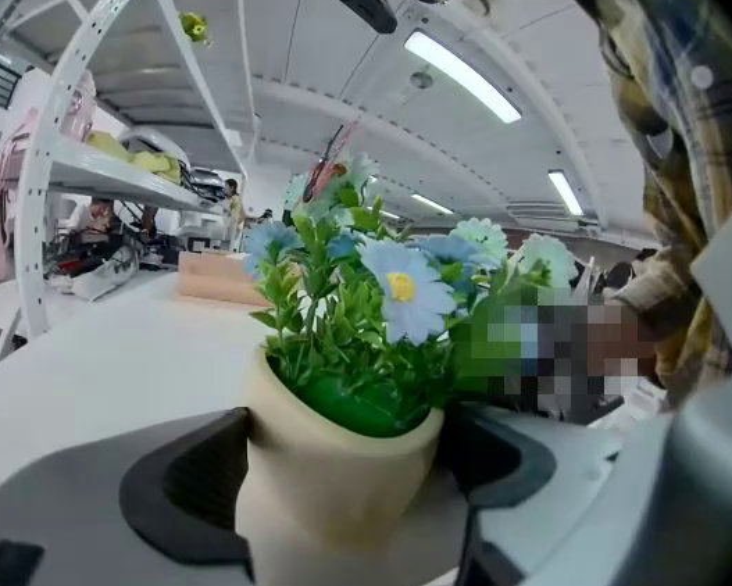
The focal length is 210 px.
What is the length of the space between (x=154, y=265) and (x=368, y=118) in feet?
10.274

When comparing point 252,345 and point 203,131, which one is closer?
point 252,345

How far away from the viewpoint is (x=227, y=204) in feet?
4.220

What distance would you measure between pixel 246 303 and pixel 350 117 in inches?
127.22

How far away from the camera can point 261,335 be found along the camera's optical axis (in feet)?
0.885

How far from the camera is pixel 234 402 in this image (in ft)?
0.473

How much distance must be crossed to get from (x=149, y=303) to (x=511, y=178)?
178.09 inches

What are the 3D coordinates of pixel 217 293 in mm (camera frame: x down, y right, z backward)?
(-2, -278, -340)

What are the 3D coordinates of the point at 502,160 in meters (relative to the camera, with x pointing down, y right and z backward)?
(-2.046, 2.106, -2.706)

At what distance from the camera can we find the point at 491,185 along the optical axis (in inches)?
142.51

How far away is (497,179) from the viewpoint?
3329 millimetres

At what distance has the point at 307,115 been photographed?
2711 mm

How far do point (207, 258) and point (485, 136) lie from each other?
11.333 feet

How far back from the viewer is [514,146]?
7.437 ft

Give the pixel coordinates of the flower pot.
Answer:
(335,478)

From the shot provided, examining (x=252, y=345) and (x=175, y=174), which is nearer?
(x=252, y=345)

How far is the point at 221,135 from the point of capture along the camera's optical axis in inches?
34.64
